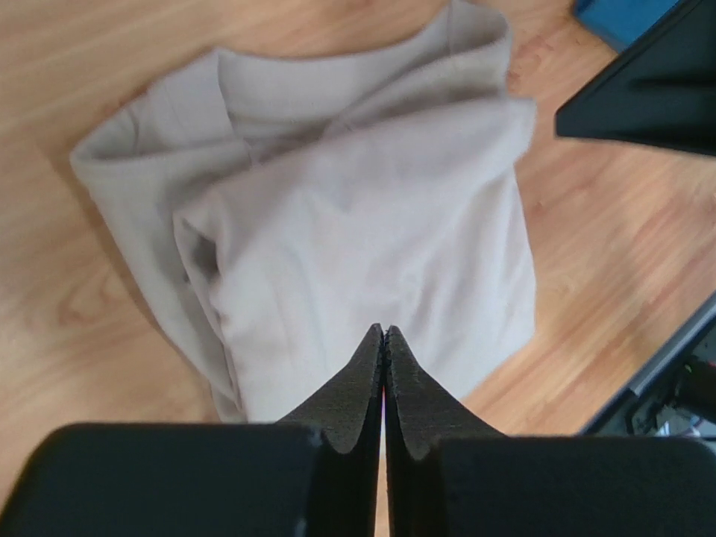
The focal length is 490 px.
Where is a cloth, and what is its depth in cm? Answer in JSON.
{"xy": [298, 181], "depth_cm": 21.9}
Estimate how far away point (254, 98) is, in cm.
24.2
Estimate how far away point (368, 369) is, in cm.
10.6
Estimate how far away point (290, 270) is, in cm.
22.8
